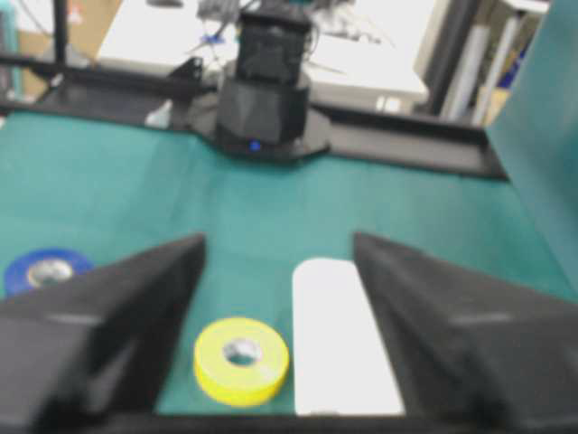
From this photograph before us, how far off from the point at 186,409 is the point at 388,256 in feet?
1.150

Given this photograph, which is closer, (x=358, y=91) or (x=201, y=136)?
(x=201, y=136)

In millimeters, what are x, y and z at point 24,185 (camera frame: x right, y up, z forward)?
(-286, 43, 643)

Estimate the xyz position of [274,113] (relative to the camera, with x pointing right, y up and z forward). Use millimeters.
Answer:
(-15, 146, 766)

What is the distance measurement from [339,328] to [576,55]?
0.469 meters

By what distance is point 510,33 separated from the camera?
9.107 ft

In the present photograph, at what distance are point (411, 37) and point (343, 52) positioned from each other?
148.7cm

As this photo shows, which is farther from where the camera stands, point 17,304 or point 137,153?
point 137,153

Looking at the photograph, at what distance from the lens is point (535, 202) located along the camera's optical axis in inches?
30.68

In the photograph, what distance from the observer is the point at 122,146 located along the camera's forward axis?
0.756 m

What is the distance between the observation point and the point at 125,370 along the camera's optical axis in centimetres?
12.2

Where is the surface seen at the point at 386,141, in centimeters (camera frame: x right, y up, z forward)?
(15.5, 12.9, 90.7)

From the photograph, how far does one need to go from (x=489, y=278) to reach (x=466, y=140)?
0.910 m

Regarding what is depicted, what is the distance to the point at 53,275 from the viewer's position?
0.512 metres

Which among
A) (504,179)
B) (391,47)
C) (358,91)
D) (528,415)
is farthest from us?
(391,47)

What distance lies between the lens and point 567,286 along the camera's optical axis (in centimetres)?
66.2

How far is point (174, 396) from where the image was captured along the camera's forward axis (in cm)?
44.4

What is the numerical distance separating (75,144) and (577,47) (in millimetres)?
634

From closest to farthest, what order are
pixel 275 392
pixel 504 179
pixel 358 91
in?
pixel 275 392, pixel 504 179, pixel 358 91

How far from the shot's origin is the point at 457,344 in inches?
3.42

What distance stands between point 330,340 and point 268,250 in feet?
0.459

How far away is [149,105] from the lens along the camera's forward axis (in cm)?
87.4
